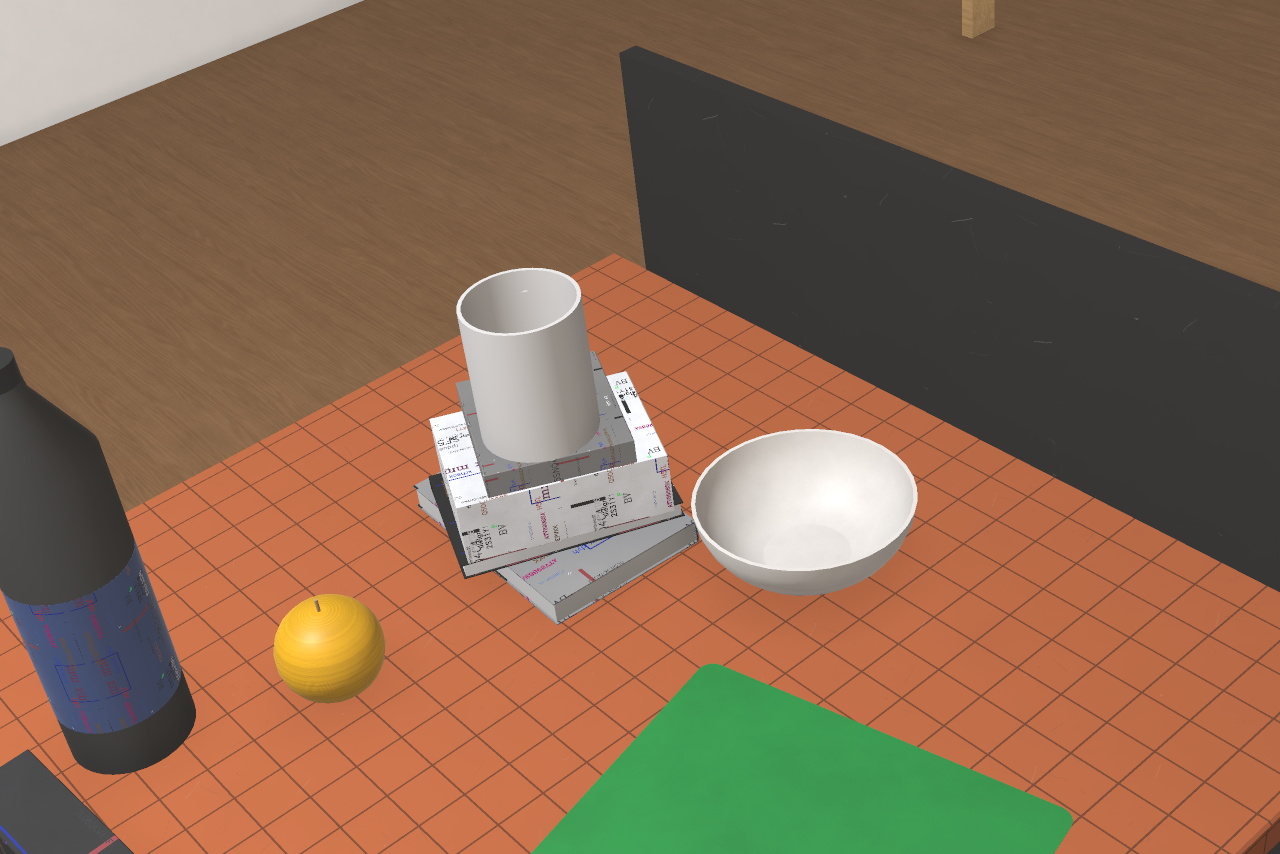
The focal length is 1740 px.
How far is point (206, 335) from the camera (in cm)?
326.2
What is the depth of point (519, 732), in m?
1.17
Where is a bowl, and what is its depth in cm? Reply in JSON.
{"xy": [805, 510], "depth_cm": 131.9}
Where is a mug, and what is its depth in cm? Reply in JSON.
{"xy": [529, 368], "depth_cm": 118.7}
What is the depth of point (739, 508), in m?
1.31
